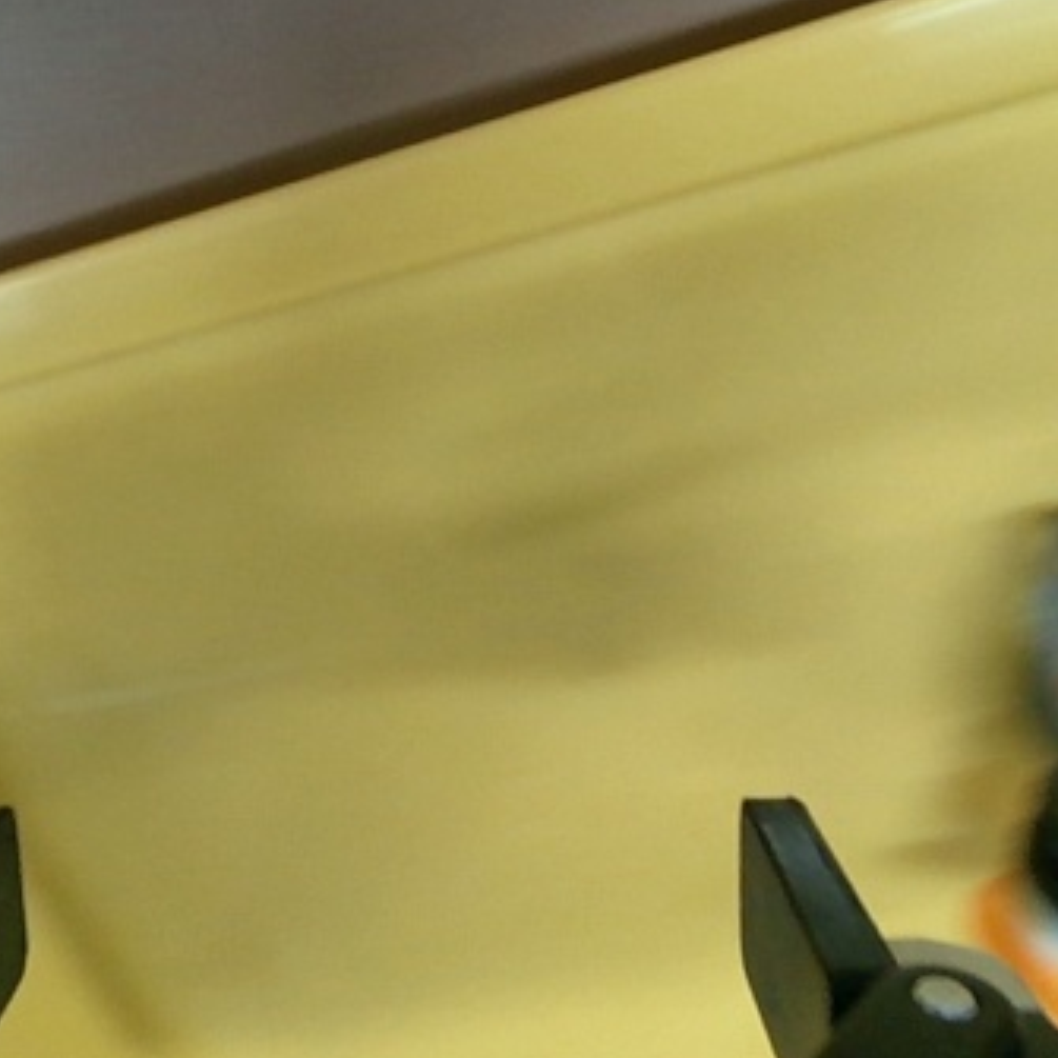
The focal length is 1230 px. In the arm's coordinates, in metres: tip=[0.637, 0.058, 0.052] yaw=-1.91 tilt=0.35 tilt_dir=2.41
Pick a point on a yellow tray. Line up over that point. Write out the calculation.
Yellow tray: pixel (374, 544)
Where the gripper would land: (438, 588)
Error right in the picture ≈ -0.012 m
Error up in the picture ≈ 0.009 m
Picture right, in the arm's axes = (cos(yaw), sin(yaw)) = (cos(-1.91), sin(-1.91)) = (-0.333, -0.943)
Picture up, in the arm's axes = (-sin(yaw), cos(yaw)) = (0.943, -0.333)
Move = error right · picture right + error up · picture up = -0.012 · (-0.333, -0.943) + 0.009 · (0.943, -0.333) = (0.012, 0.008) m
New position = tip + move = (0.637, 0.058) + (0.012, 0.008) = (0.649, 0.066) m
Length of the move = √(0.012² + 0.008²) = 0.014 m
Lined up to begin with (within 0.02 m)? 0.014 < 0.02, so yes
